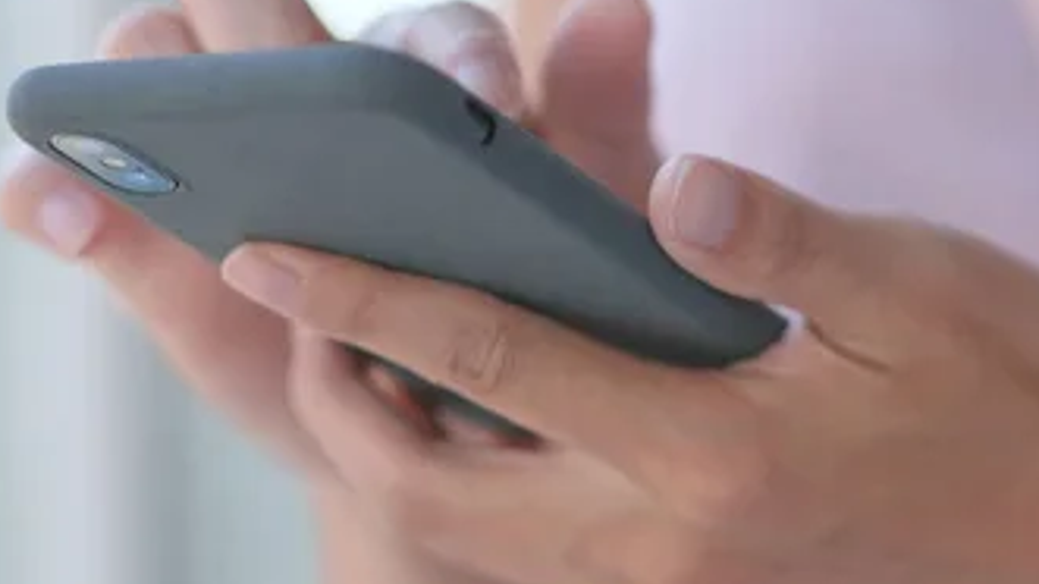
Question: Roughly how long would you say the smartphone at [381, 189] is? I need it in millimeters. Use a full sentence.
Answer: Measured along its longest side, the smartphone at [381, 189] is about 135 mm.

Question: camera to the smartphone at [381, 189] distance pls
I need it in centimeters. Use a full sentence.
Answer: From the lens, the smartphone at [381, 189] is about 49.5 cm away.

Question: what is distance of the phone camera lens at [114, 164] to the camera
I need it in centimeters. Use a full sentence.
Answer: Along the camera's viewing axis, the phone camera lens at [114, 164] is 50.8 cm out.

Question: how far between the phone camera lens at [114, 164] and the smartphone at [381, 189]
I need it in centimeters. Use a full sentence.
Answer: The straight-line distance between the phone camera lens at [114, 164] and the smartphone at [381, 189] is 4.8 cm.

